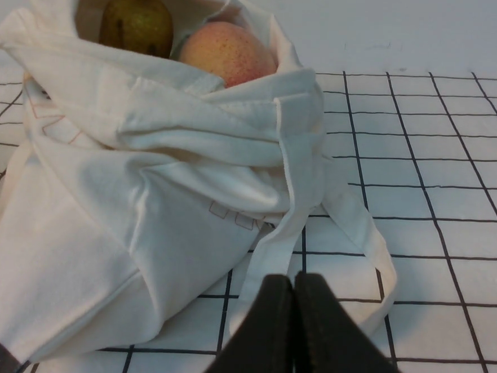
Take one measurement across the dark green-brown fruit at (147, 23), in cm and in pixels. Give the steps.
True span ~ 4.6 cm
Edges: (102, 13), (173, 29)
Span in the image = sqrt((173 - 102)**2 + (29 - 13)**2) = 73 px
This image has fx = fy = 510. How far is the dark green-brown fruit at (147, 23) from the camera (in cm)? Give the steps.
Depth = focal length * true span / span in the image = 510 * 4.6 / 73 = 32.1 cm
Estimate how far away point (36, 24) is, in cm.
26.0
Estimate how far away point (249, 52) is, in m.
0.339
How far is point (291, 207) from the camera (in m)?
0.273
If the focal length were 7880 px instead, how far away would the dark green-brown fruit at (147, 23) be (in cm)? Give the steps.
Depth = focal length * true span / span in the image = 7880 * 4.6 / 73 = 496.5 cm
